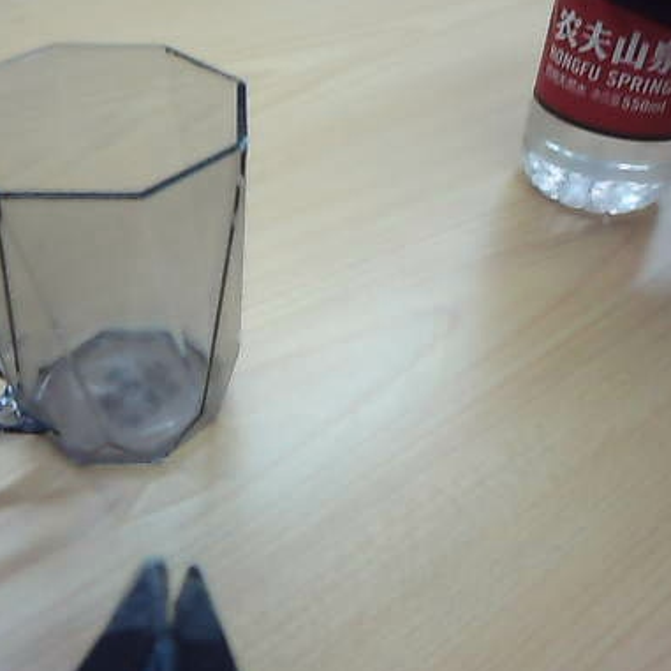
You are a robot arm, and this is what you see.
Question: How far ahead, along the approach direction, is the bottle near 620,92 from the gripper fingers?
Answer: 23.9 centimetres

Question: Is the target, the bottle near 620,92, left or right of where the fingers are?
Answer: right

